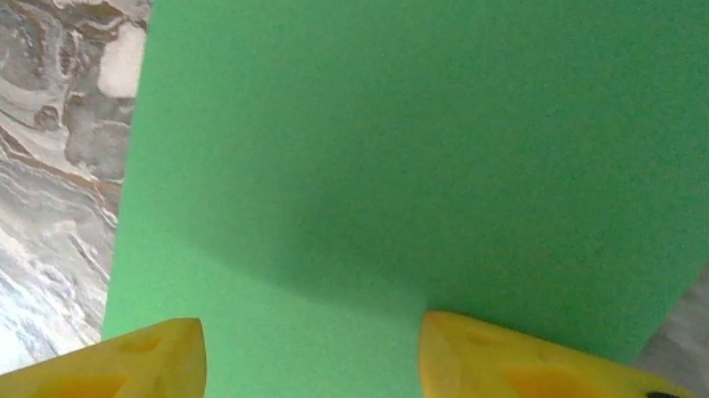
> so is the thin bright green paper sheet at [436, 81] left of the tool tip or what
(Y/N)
N.
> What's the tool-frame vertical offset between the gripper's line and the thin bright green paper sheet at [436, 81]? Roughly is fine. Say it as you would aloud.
Forty-six millimetres up.
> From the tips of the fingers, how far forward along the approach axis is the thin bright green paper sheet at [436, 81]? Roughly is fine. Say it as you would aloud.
Nine millimetres.
